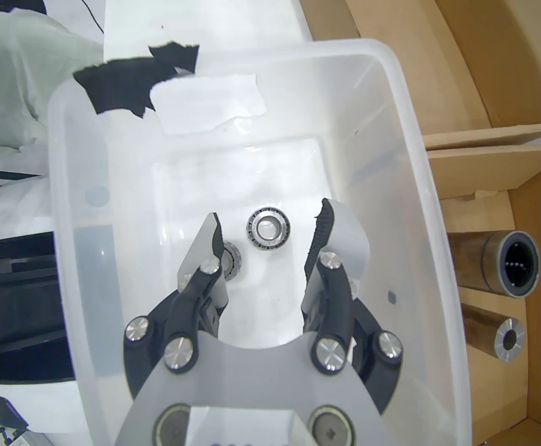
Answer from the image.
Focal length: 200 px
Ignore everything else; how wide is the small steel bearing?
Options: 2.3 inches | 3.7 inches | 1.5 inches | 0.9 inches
1.5 inches

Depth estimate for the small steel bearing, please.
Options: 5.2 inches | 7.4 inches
7.4 inches

